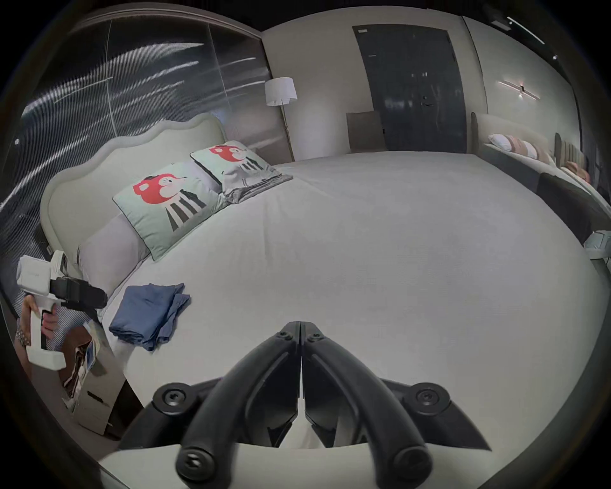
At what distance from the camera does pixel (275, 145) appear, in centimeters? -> 226.8
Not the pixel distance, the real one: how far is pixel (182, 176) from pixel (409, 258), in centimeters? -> 89.8
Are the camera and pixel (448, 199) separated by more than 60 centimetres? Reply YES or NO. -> NO
